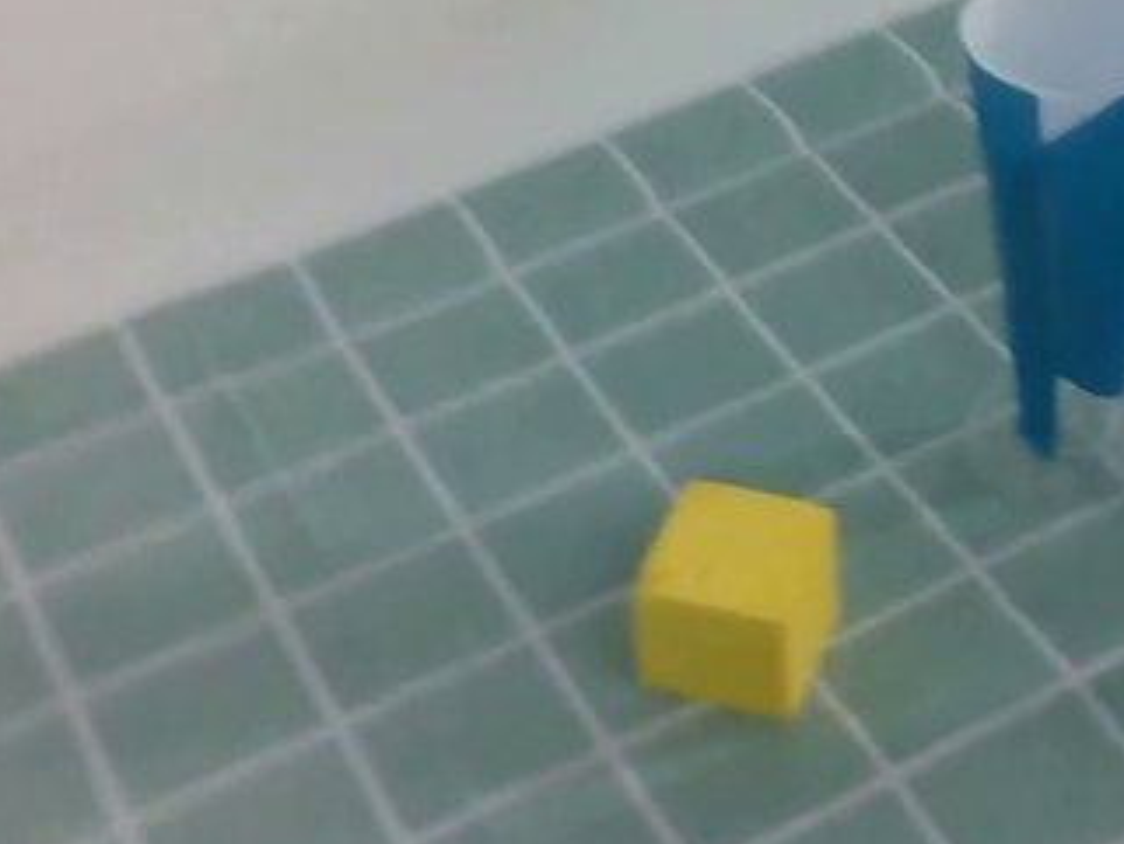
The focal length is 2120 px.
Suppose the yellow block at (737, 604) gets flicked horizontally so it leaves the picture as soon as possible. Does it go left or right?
right

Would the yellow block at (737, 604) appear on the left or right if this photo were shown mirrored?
left

